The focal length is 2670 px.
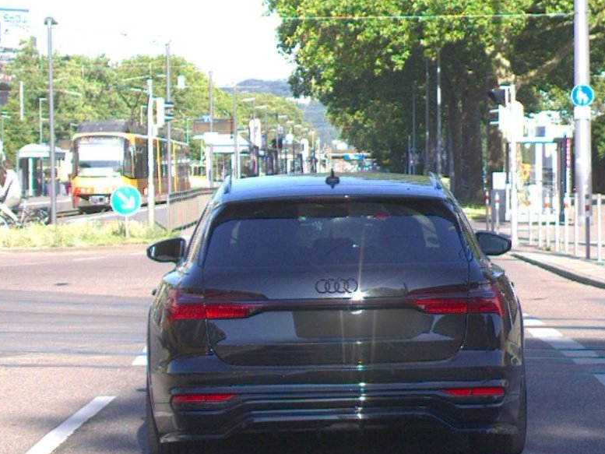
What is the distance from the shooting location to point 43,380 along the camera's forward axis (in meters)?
18.3

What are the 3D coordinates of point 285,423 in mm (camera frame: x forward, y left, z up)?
(12151, 79, -885)

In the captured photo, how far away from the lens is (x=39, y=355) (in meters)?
21.0

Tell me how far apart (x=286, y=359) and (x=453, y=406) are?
0.79 meters

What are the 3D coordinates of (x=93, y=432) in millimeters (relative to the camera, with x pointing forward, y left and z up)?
(15021, 1164, -1143)

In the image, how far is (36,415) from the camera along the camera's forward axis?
16.0 meters

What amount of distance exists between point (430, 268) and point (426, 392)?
0.56 m

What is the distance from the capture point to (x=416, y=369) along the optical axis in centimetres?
1210

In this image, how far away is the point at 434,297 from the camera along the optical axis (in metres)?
12.2

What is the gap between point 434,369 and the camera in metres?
12.1

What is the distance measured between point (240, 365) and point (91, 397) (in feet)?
16.6

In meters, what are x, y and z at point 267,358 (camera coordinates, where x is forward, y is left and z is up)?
(12.10, 0.16, -0.59)

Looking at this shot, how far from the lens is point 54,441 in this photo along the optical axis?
47.7 feet

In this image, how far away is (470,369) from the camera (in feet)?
39.5

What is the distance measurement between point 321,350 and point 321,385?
16cm

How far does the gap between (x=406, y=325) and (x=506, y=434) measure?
0.67m

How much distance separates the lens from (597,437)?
14.2 meters
